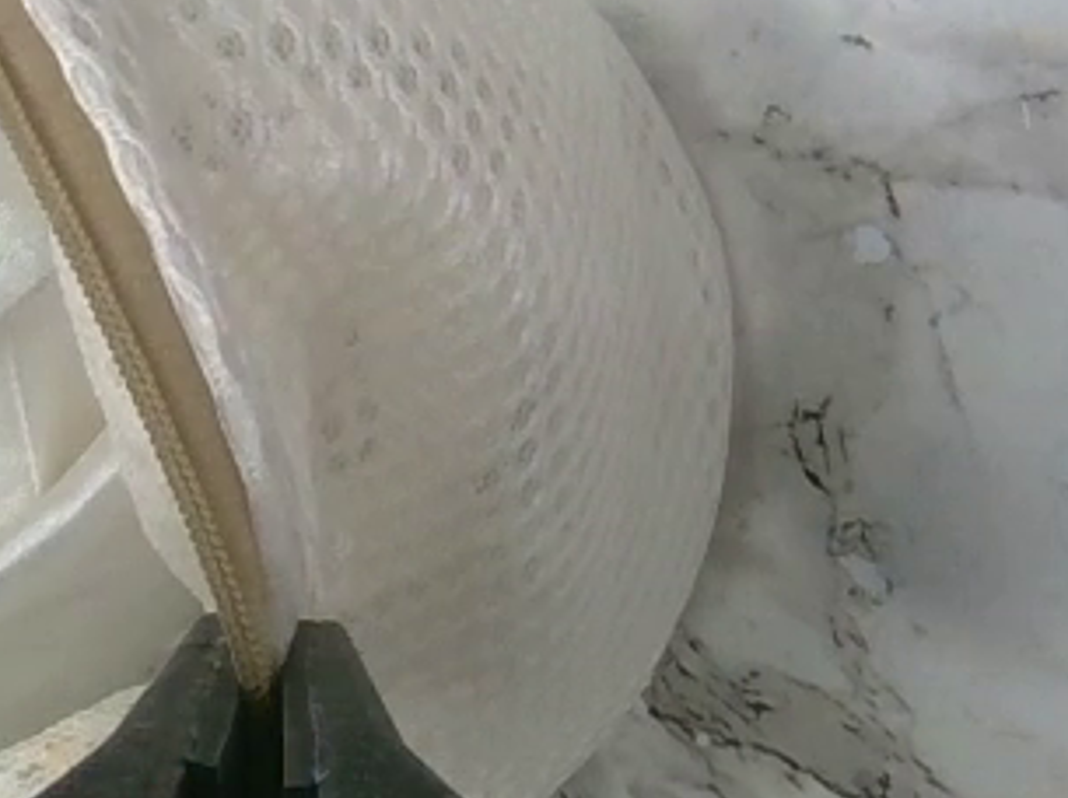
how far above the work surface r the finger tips 10.0 cm
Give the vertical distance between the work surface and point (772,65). 0.0 cm
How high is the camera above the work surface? 19.9 cm
